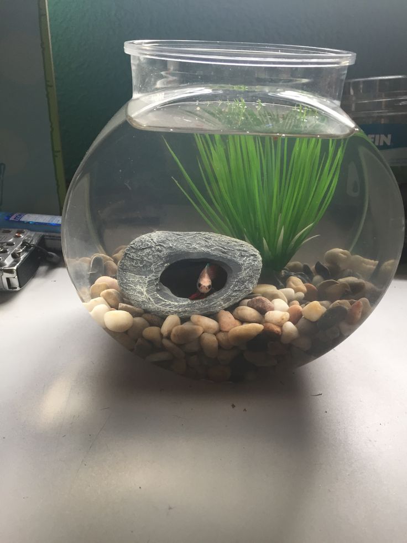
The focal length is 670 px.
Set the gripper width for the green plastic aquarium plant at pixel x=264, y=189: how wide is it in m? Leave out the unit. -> 0.117
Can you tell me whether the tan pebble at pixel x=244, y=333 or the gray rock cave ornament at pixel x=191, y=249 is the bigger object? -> gray rock cave ornament
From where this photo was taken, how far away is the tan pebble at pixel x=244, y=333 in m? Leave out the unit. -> 0.457
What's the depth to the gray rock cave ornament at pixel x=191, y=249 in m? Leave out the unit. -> 0.477
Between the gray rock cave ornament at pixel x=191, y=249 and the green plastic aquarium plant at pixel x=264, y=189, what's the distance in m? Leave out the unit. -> 0.071
